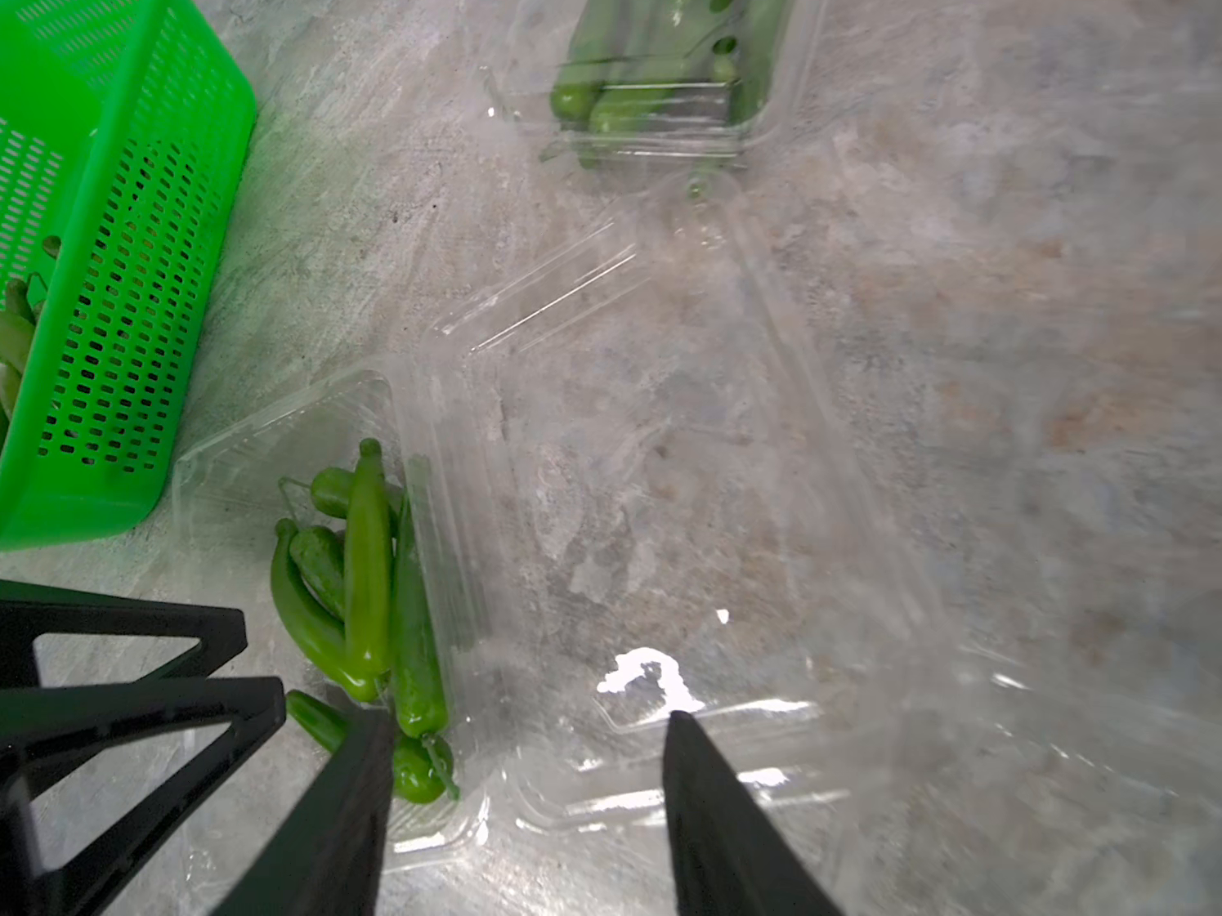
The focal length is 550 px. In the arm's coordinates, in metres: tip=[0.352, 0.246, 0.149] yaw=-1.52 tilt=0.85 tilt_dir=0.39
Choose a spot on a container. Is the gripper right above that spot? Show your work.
Container: at (628, 69)
Where the gripper would land: (662, 674)
Offset right in the image ≈ 0.008 m (measured parallel to the ground, though from here the point appears left of the landing spot)
Offset up in the image ≈ 0.233 m
Image right, in the arm's axes = (cos(yaw), sin(yaw)) = (cos(-1.52), sin(-1.52)) = (0.051, -0.999)
Image up, in the arm's axes = (-sin(yaw), cos(yaw)) = (0.999, 0.051)
Move = offset right × image right + offset up × image up = 0.008 × (0.051, -0.999) + 0.233 × (0.999, 0.051) = (0.233, 0.004) m
Target = tip + move = (0.352, 0.246) + (0.233, 0.004) = (0.585, 0.250) m
Distance to move = √(0.233² + 0.004²) = 0.233 m
Lined up (within 0.02 m)? 0.233 ≥ 0.02, so no
